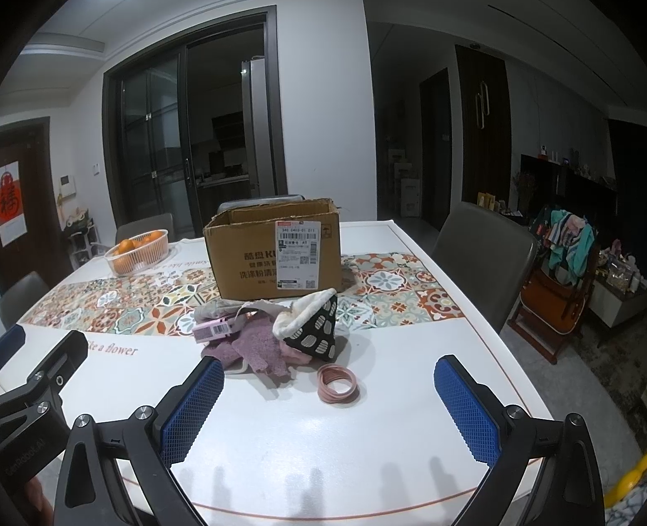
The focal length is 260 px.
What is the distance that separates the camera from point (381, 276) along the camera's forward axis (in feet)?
1.724

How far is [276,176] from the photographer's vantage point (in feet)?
5.383

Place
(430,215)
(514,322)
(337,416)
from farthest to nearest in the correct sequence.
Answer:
(430,215) > (514,322) > (337,416)

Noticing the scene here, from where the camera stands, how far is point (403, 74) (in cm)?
287.0

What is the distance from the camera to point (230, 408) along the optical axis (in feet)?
0.828

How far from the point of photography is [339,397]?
0.247 metres

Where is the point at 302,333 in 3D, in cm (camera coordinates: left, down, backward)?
(2.3, 7.6, -26.9)

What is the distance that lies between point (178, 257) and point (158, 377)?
534mm

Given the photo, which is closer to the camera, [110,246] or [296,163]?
[296,163]

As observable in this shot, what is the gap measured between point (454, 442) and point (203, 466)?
261mm

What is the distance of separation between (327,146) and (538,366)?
6.136ft

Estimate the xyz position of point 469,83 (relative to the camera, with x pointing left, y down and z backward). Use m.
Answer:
(-1.479, -1.894, -1.846)

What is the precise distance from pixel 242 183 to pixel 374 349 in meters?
3.548

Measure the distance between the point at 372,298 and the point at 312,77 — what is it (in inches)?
61.14

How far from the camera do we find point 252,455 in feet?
0.647

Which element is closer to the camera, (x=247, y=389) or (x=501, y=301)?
(x=247, y=389)

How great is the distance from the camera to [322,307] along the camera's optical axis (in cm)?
28.6

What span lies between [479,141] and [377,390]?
2799 millimetres

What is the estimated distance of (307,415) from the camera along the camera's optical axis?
0.245 m

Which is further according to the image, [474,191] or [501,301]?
[474,191]

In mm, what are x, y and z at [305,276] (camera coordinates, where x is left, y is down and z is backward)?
(32, 25, -453)

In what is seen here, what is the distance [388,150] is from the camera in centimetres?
369.9

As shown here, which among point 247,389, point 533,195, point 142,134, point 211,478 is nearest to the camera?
point 211,478
